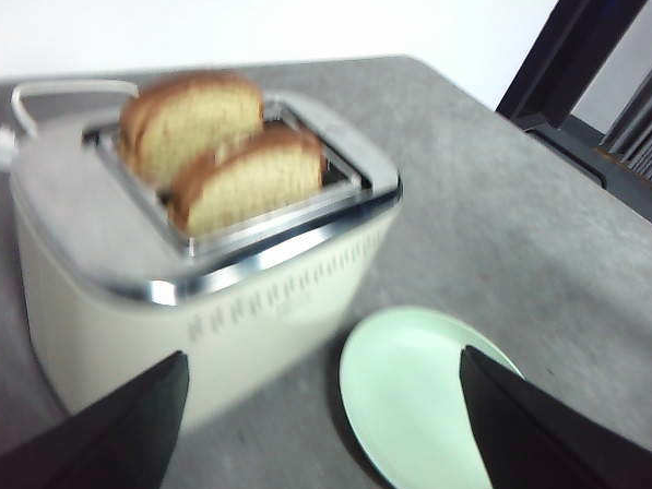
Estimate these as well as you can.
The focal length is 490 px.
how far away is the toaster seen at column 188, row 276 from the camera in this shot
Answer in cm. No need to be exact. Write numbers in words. twenty-five centimetres
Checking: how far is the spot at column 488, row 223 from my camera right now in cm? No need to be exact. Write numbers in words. seventy-four centimetres
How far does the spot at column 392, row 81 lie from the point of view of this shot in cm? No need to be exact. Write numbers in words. one hundred three centimetres
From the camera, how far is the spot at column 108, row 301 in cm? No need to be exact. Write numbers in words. twenty-four centimetres
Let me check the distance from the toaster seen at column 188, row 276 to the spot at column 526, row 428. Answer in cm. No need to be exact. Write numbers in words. twenty centimetres
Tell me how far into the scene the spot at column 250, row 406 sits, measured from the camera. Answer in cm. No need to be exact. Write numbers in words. forty-one centimetres
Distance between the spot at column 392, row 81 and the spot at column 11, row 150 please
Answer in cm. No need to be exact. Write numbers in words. seventy-three centimetres
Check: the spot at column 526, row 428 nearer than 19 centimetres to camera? yes
